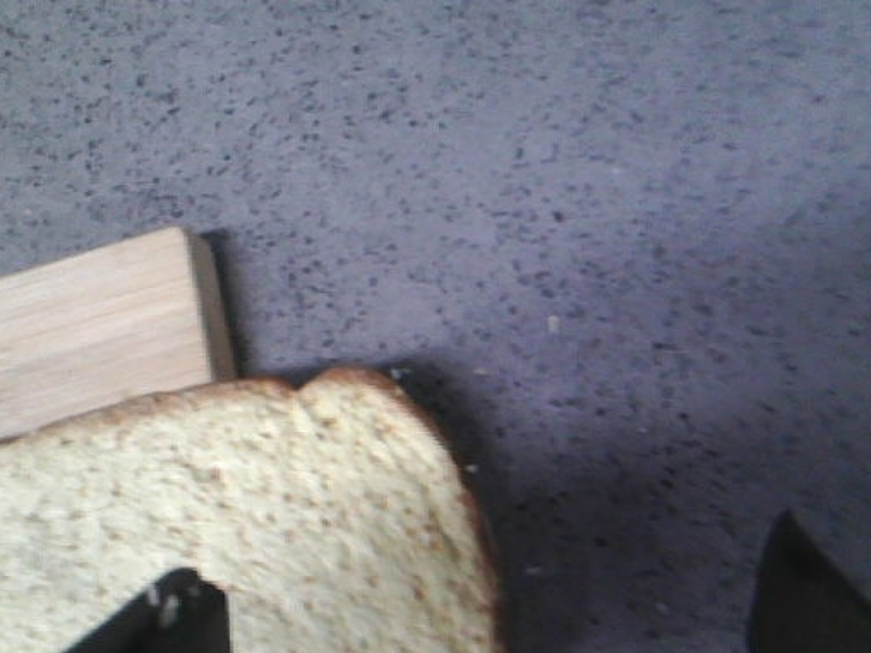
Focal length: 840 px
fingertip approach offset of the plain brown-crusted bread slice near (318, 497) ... 6.6 cm.
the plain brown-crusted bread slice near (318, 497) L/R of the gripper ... Left.
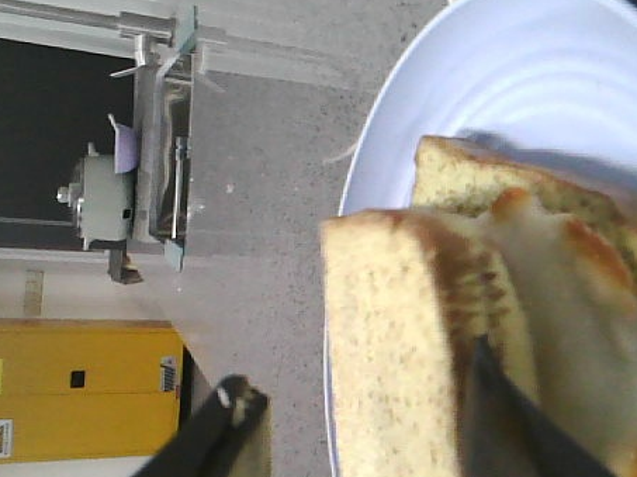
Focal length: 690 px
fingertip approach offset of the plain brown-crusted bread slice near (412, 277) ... 4.4 cm.
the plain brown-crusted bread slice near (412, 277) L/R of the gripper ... Right.
